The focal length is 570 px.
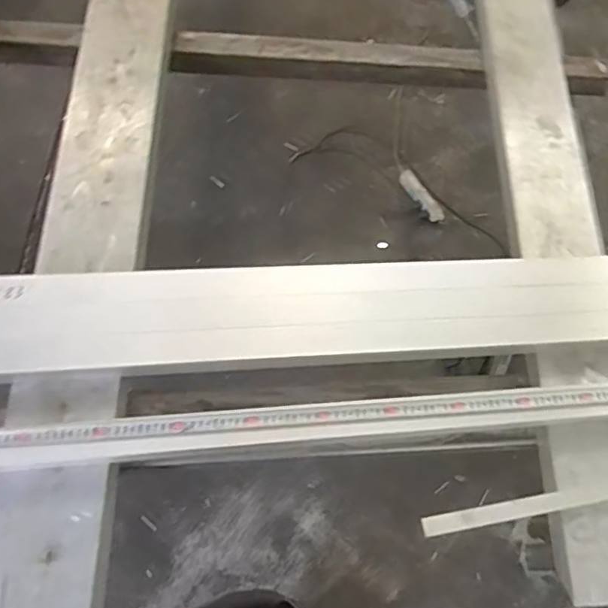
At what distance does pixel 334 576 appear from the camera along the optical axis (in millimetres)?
1300

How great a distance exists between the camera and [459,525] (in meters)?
0.77

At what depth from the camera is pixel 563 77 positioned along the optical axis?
1.07m

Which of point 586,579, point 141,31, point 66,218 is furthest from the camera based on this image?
point 141,31

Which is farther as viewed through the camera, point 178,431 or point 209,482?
point 209,482

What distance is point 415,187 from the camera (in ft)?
5.42

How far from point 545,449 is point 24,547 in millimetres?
731

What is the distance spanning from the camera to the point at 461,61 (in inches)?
46.55

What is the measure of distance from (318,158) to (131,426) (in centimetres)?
115.1

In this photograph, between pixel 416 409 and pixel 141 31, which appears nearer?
pixel 416 409

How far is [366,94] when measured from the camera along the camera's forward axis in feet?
5.87

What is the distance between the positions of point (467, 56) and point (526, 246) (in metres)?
0.48

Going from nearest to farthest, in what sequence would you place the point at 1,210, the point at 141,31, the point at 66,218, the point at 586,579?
the point at 586,579 → the point at 66,218 → the point at 141,31 → the point at 1,210

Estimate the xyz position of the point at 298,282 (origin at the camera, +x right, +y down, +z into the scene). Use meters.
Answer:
(-0.002, -0.034, 0.884)

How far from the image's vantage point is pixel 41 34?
4.005 feet

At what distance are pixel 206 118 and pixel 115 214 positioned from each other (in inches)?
34.72

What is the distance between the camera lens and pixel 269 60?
1.20 m

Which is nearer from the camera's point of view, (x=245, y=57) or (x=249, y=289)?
(x=249, y=289)

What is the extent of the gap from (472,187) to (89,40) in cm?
107.3

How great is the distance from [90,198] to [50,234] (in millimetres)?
85

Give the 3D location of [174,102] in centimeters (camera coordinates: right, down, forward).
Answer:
(-35.9, -58.3, 173.3)

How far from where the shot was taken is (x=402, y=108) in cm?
178.0

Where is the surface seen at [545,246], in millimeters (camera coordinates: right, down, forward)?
(426, -102, 952)
